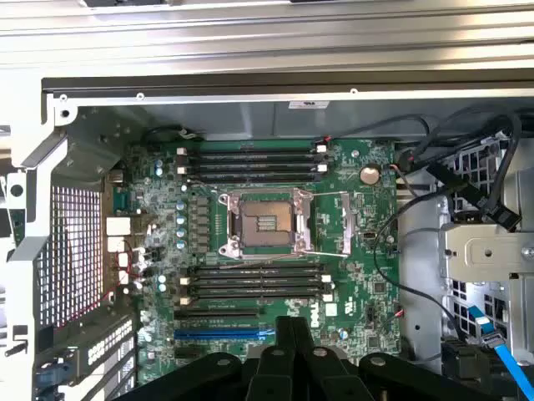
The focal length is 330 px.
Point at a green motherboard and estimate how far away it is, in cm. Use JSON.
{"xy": [330, 286], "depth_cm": 34.0}
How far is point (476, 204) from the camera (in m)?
0.301
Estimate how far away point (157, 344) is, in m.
0.354
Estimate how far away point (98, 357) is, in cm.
27.3
